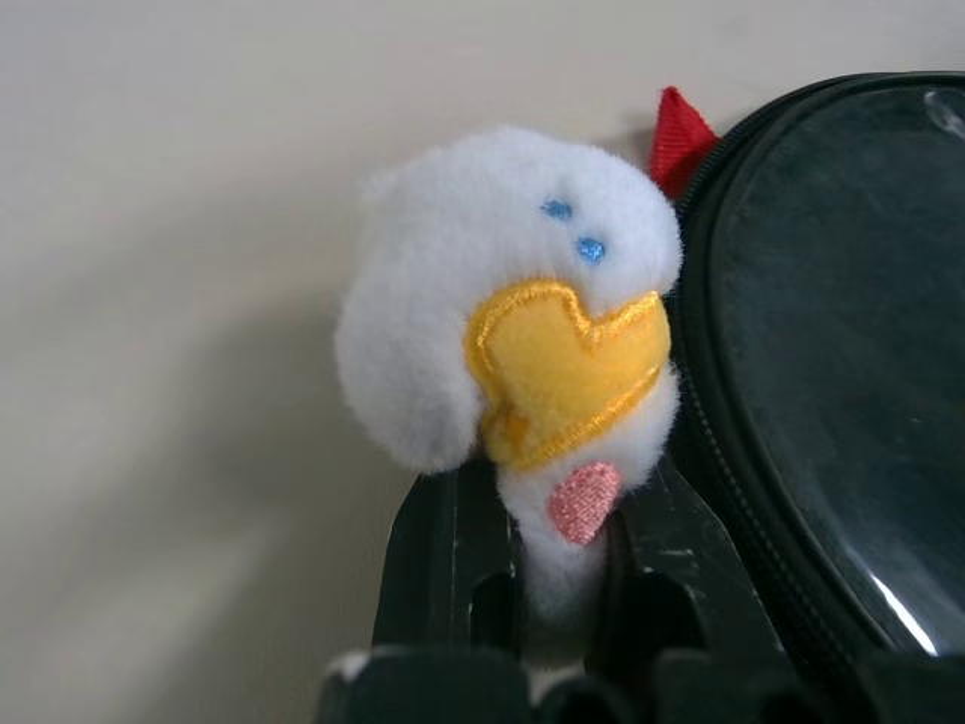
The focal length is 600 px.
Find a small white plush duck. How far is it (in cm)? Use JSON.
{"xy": [511, 332], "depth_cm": 6.4}
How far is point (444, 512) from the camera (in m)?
0.07
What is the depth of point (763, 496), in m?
0.09
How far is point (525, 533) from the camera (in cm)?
6.6
